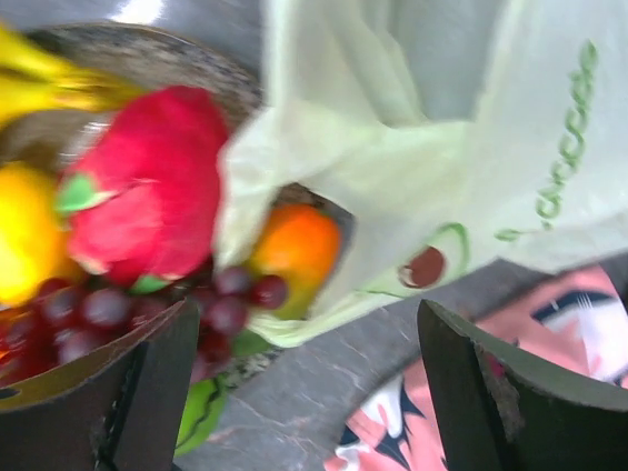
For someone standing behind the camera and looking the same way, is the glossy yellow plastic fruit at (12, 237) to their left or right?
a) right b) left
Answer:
b) left
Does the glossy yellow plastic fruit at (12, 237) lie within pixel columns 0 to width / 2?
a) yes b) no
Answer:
a) yes
